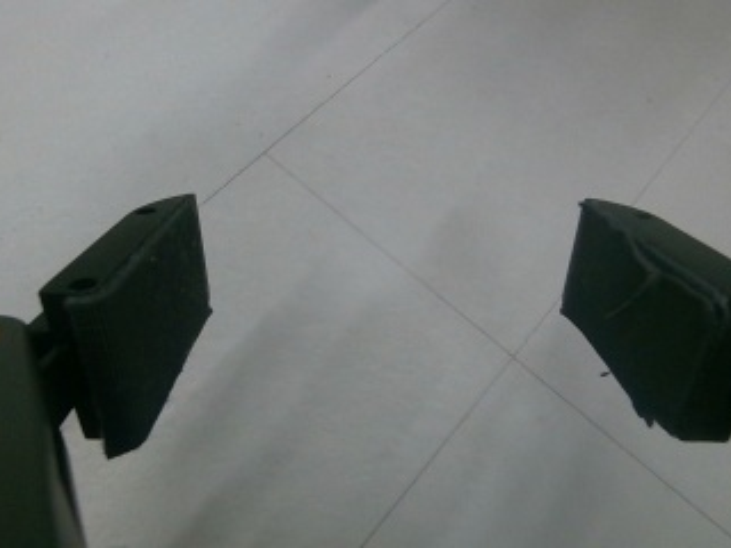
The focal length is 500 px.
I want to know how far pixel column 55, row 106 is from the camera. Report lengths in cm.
Pixel column 55, row 106 sits about 15.4 cm away.
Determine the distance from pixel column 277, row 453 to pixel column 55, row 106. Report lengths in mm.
They're about 128 mm apart.
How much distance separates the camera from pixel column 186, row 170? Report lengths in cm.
14.6 cm, roughly.
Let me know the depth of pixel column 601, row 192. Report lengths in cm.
That's 14.8 cm.
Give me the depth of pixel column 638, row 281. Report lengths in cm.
That's 7.0 cm.
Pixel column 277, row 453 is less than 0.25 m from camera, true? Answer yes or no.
yes
